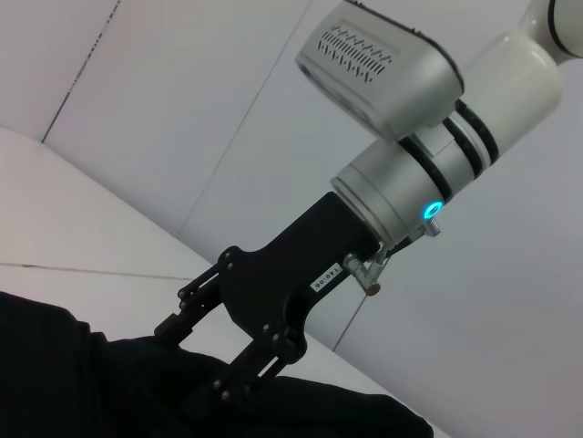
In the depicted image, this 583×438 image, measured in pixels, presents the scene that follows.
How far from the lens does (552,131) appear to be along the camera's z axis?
2.940 ft

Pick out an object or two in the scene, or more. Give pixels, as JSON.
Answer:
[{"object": "shirt", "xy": [55, 374]}]

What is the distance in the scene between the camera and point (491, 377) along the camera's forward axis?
891mm

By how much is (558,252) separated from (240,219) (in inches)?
21.69

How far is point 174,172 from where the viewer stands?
3.687 feet

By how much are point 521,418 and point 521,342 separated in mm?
116

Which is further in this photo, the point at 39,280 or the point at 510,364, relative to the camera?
the point at 510,364

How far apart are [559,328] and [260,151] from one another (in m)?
0.594

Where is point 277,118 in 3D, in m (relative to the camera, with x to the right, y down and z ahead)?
(-0.015, -0.200, 1.061)

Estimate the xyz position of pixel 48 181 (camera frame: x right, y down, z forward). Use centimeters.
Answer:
(-39.7, -7.0, 94.0)

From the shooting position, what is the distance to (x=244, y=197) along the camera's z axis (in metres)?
1.071

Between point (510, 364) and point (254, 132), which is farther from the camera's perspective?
point (254, 132)

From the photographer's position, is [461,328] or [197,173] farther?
[197,173]

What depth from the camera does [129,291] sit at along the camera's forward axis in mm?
659

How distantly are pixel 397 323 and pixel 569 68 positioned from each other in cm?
49.6

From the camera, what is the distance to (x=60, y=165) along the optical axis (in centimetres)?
110.9

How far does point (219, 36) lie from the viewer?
110.7cm

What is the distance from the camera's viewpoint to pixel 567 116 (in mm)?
891
